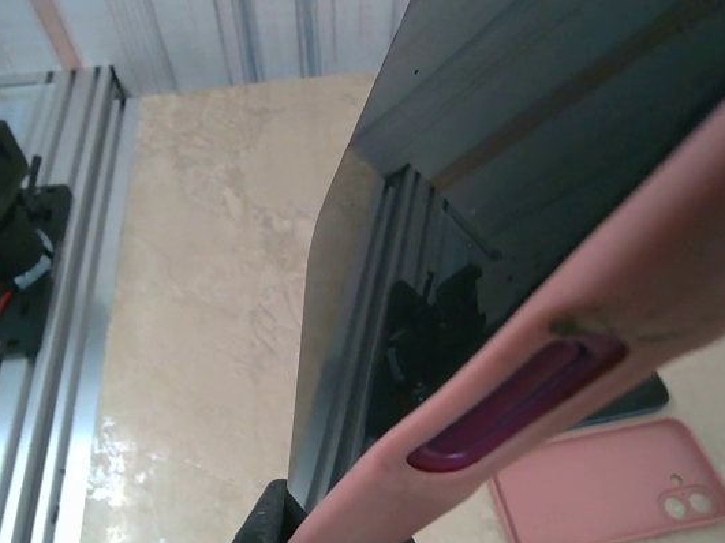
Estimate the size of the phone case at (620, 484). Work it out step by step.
Physical size ≈ 15.4 cm
Endpoints: (497, 511), (711, 465)
Size in the image = √((711 − 497)² + (511 − 465)²) = 219 px
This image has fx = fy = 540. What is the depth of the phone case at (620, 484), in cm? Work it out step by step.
Distance from the camera = focal length × physical size / size in the image = 540 × 15.4 / 219 = 38.0 cm
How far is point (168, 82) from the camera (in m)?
0.698
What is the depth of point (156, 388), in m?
0.429
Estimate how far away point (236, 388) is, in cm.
42.5
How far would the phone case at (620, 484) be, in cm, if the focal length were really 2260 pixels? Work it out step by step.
Distance from the camera = focal length × physical size / size in the image = 2260 × 15.4 / 219 = 158.9 cm
